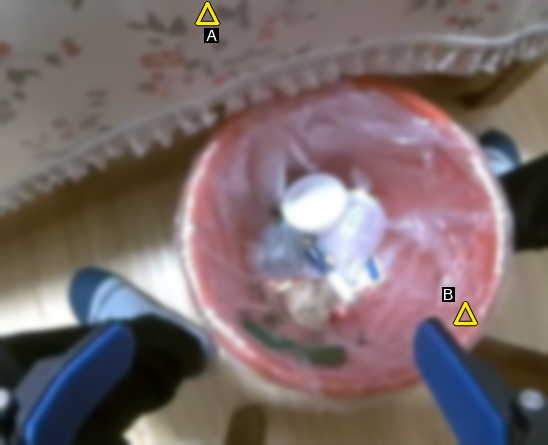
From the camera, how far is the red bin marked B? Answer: ~31.1 centimetres
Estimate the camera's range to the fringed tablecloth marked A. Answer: ~18.5 centimetres
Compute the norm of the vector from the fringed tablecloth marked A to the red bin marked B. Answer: ~32.7 centimetres
